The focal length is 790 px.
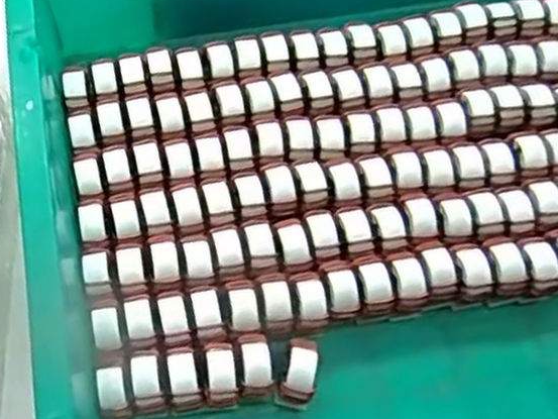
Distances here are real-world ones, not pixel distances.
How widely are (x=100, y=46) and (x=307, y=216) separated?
0.509 feet

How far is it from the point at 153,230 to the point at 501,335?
0.165 metres

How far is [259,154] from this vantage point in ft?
1.265

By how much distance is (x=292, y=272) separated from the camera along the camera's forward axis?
1.185 ft

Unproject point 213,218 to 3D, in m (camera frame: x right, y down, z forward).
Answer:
(-0.032, 0.004, 0.367)

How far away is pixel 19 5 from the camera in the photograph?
0.348 meters

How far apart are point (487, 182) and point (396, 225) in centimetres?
5.3

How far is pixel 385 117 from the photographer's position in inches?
15.68

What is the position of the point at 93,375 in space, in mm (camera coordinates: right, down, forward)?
(-79, 69, 324)

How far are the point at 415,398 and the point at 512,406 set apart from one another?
4.2cm

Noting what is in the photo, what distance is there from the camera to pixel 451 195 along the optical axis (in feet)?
1.268

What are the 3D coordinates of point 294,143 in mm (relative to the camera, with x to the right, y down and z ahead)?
(5, -32, 389)

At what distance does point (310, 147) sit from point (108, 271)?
114mm

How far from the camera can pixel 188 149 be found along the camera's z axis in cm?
37.9

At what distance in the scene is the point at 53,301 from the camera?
0.289 metres

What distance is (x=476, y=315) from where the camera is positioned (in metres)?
0.384

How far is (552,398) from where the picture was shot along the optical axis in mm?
372
